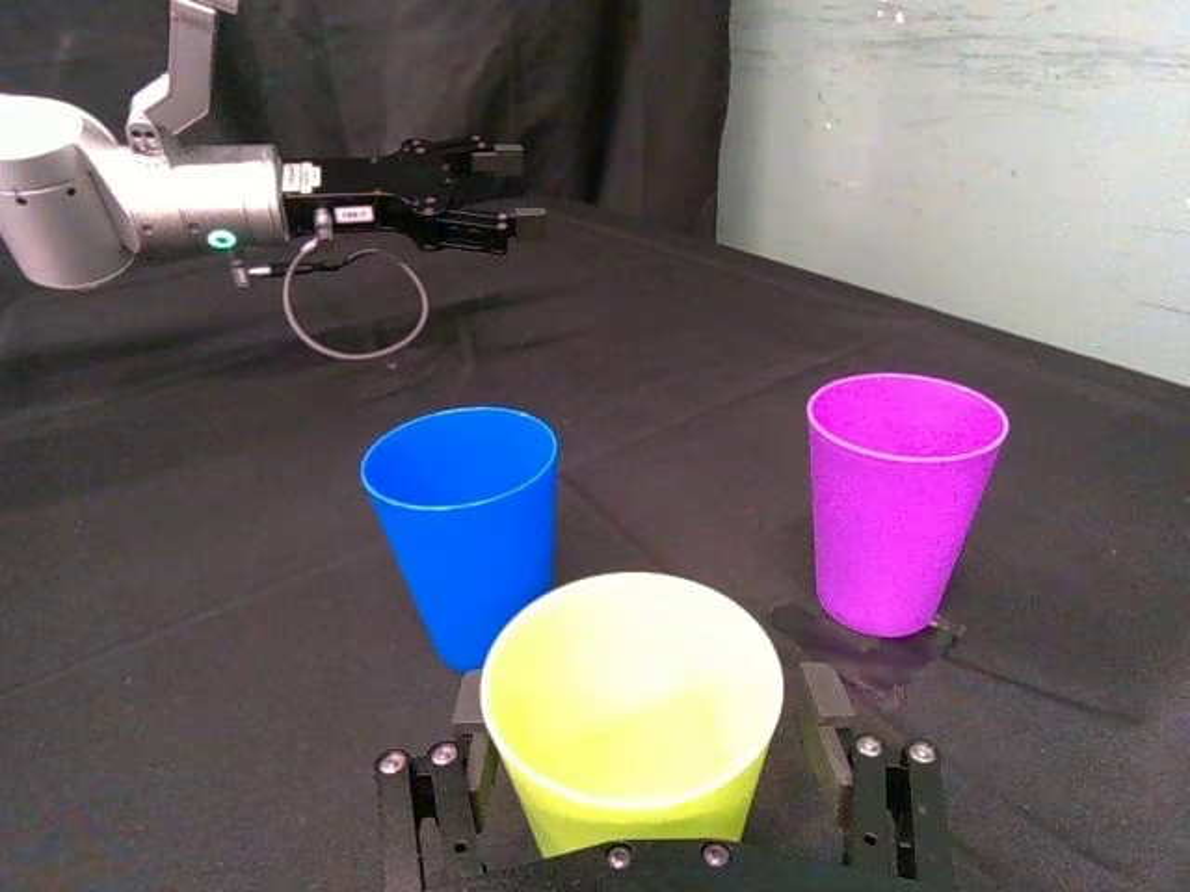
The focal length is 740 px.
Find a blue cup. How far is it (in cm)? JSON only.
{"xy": [460, 482], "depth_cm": 27.4}
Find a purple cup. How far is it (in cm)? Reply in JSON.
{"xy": [878, 506], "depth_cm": 23.1}
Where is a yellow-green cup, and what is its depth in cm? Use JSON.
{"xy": [634, 686], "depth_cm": 18.6}
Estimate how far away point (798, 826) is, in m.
0.209
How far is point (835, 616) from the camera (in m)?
0.274
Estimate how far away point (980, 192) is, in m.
0.741
